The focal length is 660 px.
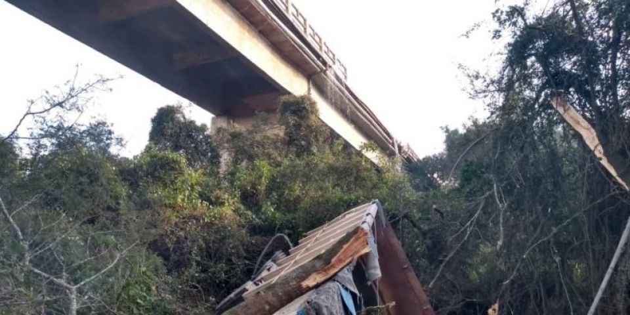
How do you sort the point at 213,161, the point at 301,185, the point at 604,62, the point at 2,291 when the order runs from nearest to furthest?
the point at 2,291, the point at 604,62, the point at 301,185, the point at 213,161

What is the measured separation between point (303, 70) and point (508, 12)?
40.6 ft

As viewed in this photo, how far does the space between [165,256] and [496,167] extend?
5.19m

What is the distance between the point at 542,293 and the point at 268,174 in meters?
6.32

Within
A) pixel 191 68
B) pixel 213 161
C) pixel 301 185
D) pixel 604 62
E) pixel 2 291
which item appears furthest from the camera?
pixel 191 68

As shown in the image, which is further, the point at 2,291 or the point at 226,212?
the point at 226,212

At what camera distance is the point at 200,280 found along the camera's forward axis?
987cm

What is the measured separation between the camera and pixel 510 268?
29.1ft

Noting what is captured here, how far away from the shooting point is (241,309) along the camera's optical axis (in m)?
5.19

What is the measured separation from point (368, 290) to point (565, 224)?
292 centimetres

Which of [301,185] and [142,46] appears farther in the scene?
[142,46]

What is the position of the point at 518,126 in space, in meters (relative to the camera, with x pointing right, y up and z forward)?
(2.83, 0.43, 9.14)

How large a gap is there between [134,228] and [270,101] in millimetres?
12621

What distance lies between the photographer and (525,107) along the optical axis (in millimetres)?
9148

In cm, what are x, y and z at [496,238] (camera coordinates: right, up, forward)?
(257, -115, 930)

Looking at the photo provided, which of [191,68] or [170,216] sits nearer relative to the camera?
[170,216]

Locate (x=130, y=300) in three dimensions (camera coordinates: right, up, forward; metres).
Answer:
(-2.16, -1.68, 7.73)

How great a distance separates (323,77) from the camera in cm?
2188

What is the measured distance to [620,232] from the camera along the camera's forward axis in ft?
26.3

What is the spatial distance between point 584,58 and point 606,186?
1687mm

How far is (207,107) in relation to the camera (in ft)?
71.1

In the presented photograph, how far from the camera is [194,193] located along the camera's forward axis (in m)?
12.3

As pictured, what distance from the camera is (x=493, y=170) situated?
934 cm
